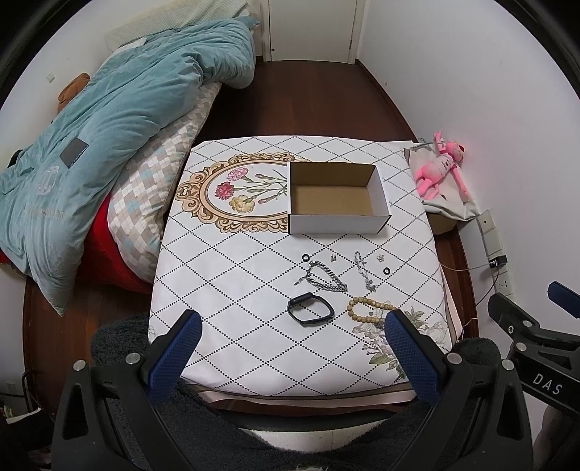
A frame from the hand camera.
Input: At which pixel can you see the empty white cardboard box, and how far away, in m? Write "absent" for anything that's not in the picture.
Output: <338, 217>, 0.357 meters
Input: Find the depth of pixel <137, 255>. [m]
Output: 0.417 meters
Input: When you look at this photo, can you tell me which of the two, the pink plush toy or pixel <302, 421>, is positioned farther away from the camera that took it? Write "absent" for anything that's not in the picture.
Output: The pink plush toy
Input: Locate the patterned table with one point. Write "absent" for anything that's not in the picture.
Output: <235, 289>
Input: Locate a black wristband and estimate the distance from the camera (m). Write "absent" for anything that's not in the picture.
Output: <310, 313>, 0.358 meters
